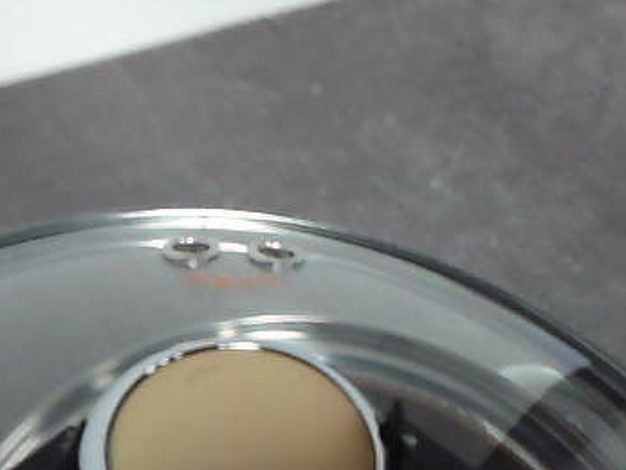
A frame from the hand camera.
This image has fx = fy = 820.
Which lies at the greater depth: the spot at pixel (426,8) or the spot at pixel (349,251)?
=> the spot at pixel (426,8)
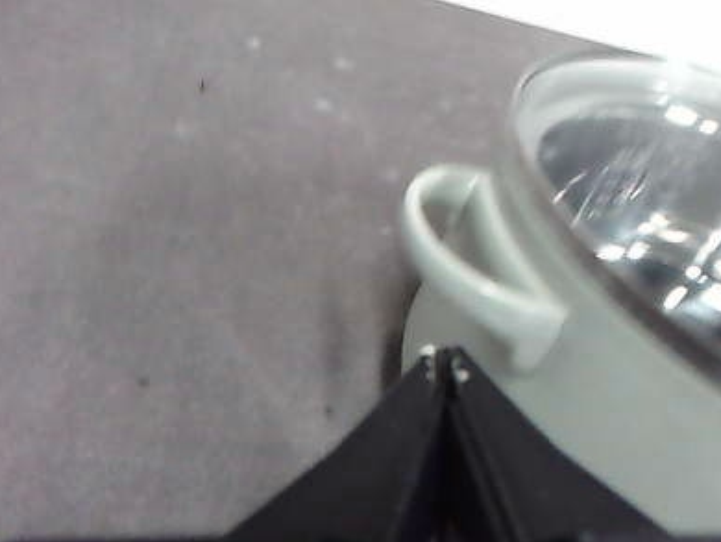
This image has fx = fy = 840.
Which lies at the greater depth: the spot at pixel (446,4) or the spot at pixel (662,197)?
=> the spot at pixel (446,4)
